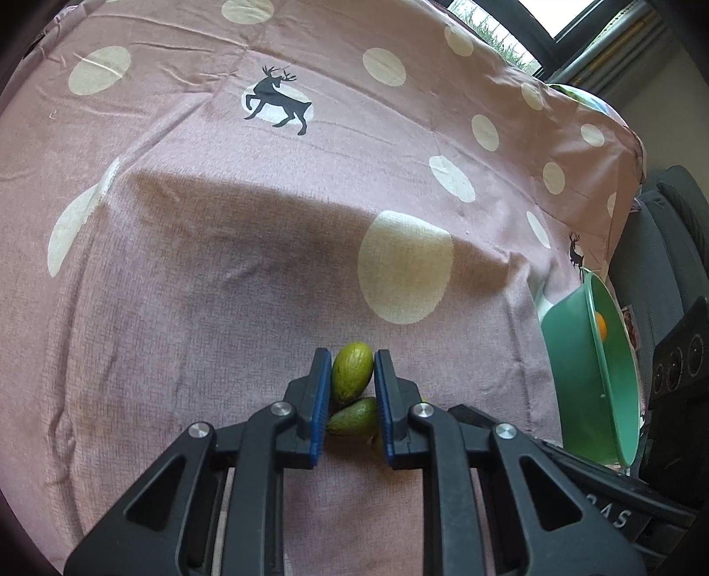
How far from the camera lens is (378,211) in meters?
0.144

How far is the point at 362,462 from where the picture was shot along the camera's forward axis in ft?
0.360

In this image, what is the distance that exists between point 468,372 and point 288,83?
0.951 ft

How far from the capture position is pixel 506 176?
365 mm

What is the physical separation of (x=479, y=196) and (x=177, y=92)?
0.332m

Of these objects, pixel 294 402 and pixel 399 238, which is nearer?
pixel 294 402

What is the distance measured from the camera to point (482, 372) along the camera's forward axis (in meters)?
0.158

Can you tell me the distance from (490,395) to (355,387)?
0.101 meters

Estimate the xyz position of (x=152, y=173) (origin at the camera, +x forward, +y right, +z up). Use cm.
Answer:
(9.1, -9.4, 5.4)

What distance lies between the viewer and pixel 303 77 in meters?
0.214

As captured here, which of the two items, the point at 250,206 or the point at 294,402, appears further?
the point at 250,206

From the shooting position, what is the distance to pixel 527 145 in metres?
0.387

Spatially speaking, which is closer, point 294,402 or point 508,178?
point 294,402

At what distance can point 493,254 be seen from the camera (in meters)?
0.181

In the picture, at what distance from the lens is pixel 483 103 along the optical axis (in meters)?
0.345

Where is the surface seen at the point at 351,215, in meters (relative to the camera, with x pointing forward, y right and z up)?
(0.135, -0.002, 0.038)

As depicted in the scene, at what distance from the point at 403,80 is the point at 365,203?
0.277 metres

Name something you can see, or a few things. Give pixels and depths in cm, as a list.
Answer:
- pink dotted cloth (222,266): 10.8 cm
